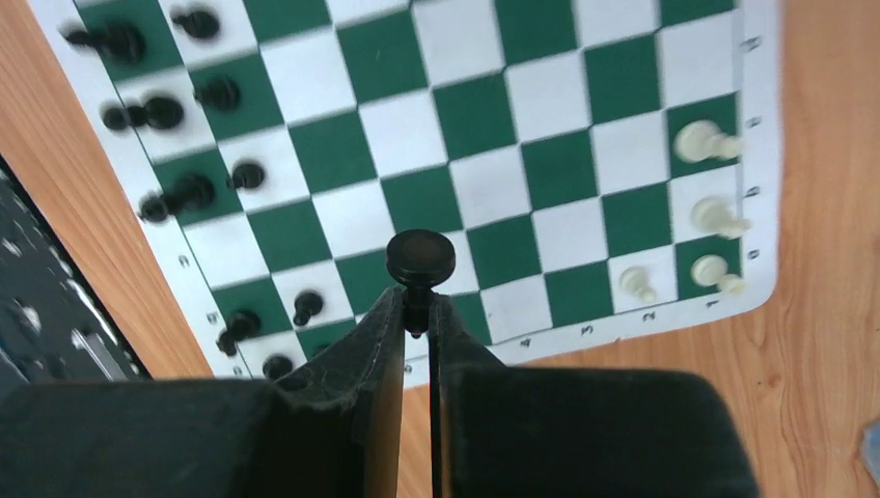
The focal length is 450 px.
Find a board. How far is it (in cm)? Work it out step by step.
Location: (474, 119)
Endpoints: (124, 188), (779, 188)
Apparent size = 779 - 124 = 655 px
Physical size ≈ 34.7 cm
Depth = focal length · physical size / apparent size = 450 · 34.7 / 655 = 23.8 cm
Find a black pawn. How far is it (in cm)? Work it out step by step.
Location: (309, 301)
Endpoints: (307, 323), (309, 290)
Apparent size = √((309 - 307)² + (323 - 290)²) = 33 px
Physical size ≈ 1.8 cm
Depth = focal length · physical size / apparent size = 450 · 1.8 / 33 = 24.5 cm
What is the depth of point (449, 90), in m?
0.217
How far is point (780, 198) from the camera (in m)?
0.239
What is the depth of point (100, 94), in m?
0.214
